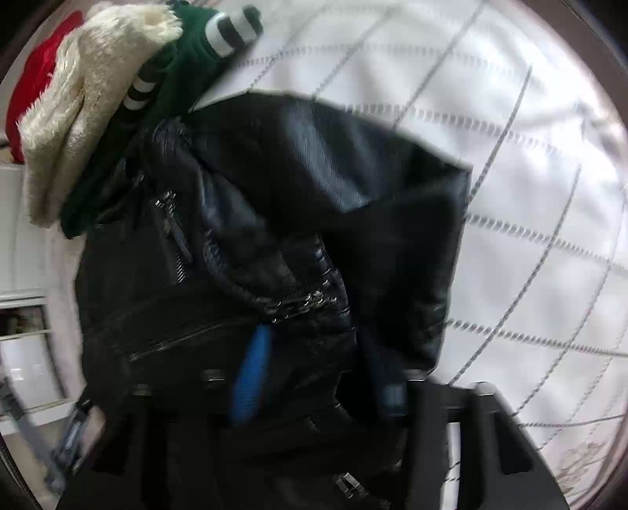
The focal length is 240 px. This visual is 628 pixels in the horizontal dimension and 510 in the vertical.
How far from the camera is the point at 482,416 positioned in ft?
0.170

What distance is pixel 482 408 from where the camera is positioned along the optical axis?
55 millimetres

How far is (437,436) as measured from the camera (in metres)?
0.048
